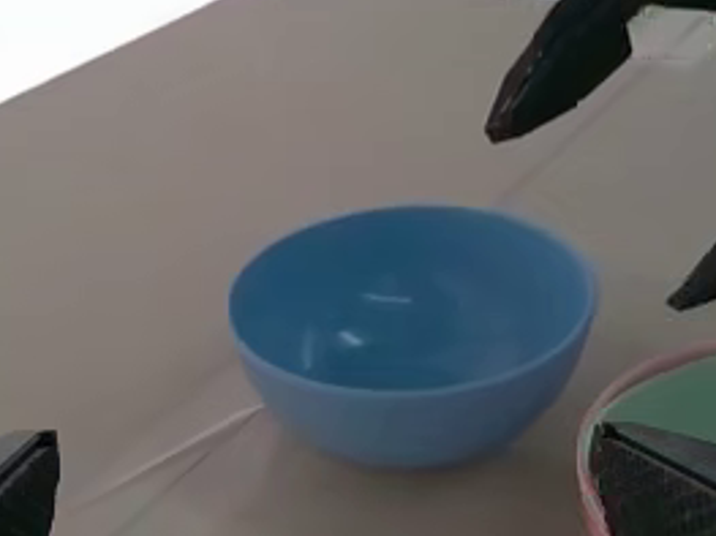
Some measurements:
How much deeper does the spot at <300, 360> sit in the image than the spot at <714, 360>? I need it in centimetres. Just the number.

10.6

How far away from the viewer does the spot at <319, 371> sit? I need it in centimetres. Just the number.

43.2

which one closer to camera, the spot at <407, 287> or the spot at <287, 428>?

spot at <287, 428>

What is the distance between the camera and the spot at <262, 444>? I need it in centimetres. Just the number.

40.6

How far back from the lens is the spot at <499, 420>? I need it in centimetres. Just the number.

36.0

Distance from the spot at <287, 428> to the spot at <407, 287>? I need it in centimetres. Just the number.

10.3

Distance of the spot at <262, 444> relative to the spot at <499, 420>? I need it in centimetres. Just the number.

9.6

